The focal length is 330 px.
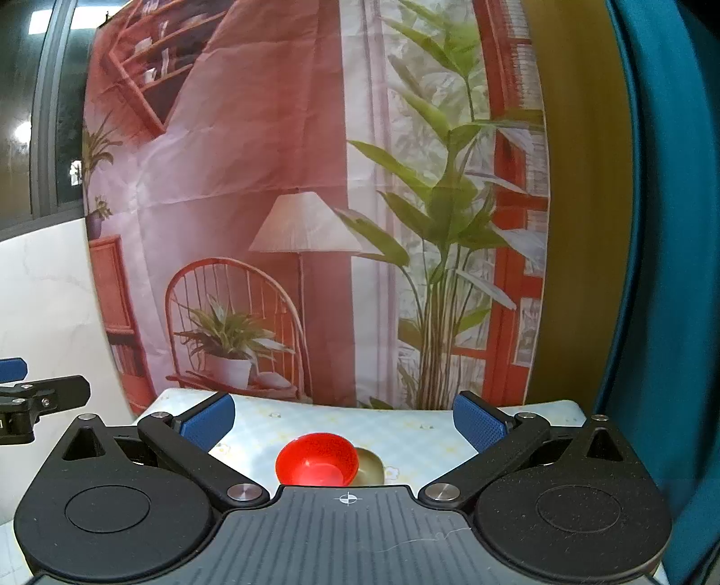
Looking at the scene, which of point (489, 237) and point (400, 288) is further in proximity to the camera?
point (400, 288)

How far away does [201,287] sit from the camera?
0.76m

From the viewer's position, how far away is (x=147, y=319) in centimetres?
84.8

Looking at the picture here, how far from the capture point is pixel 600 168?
509 mm

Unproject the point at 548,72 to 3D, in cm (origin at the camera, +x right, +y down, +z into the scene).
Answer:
(41.0, -48.6, 44.7)

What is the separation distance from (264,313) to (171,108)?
567 millimetres

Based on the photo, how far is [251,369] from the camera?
804 millimetres

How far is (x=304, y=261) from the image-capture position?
679mm

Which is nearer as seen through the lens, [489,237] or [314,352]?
[489,237]

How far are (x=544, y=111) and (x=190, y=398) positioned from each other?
0.99 m

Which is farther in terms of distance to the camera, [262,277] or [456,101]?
[262,277]

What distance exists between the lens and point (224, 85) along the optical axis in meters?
0.58

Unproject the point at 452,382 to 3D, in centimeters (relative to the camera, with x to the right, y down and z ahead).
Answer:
(23.1, 14.6, 68.7)

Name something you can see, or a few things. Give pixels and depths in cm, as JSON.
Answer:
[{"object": "olive-gold bowl", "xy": [371, 466], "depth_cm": 46.3}]

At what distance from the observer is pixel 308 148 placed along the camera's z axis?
23.59 inches

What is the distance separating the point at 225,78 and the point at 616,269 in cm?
97.5

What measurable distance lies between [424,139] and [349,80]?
18.8 centimetres

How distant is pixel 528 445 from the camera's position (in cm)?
6.7
